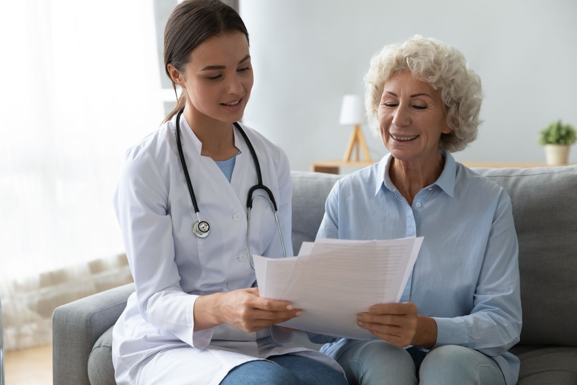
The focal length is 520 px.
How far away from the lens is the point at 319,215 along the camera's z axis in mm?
1848

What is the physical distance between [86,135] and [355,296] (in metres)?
2.48

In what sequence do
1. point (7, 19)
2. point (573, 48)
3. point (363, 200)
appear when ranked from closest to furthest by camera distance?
point (363, 200)
point (7, 19)
point (573, 48)

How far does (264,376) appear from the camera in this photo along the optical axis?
106cm

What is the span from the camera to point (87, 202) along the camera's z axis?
304 cm

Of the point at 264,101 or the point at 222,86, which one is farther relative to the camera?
the point at 264,101

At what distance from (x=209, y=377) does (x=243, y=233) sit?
0.37 m

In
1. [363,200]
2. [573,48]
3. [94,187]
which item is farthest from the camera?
[573,48]

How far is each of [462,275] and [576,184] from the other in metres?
0.52

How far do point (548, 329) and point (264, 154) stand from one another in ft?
3.29

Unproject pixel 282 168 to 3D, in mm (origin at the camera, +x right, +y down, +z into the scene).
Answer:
(-17, -69, 1518)

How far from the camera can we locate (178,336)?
119 centimetres

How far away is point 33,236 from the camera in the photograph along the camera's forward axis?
276 cm

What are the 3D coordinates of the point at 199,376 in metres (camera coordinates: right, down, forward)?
(-0.19, 0.39, 1.10)

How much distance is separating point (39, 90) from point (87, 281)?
3.64 ft

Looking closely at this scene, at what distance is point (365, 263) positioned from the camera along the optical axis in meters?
0.94

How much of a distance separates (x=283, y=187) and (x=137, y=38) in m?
2.24

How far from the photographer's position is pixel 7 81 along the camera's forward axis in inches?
103

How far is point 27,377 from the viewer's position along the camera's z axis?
2479mm

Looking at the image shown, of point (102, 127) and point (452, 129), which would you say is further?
point (102, 127)

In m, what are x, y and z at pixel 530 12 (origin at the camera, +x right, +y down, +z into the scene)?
(1.80, -1.33, 3.85)

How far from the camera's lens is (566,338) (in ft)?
5.10

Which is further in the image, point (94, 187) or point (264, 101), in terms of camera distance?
point (264, 101)
